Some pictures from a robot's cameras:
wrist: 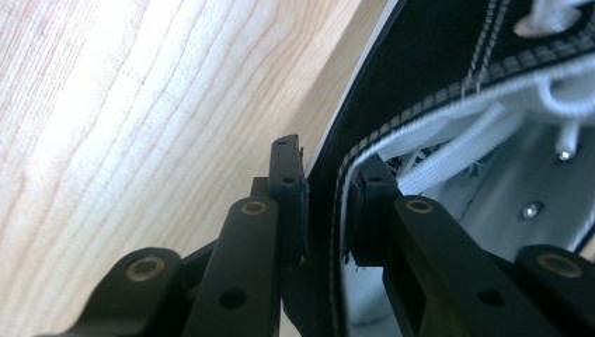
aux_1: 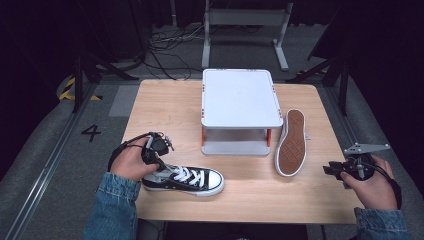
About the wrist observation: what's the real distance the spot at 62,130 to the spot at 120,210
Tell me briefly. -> Around 46 mm.
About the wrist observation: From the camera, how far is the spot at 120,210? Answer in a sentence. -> It's roughly 150 mm from the lens.
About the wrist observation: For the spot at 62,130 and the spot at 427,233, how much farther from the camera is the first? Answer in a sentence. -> My estimate is 76 mm.
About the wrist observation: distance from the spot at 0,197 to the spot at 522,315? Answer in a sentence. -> They're about 208 mm apart.
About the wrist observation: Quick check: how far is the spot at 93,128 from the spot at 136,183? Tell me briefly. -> ~32 mm
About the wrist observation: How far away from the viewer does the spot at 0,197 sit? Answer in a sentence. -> Its depth is about 149 mm.
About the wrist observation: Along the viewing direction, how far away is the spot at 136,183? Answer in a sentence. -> It's about 148 mm away.
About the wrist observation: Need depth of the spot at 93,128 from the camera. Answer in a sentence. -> It's about 143 mm away.
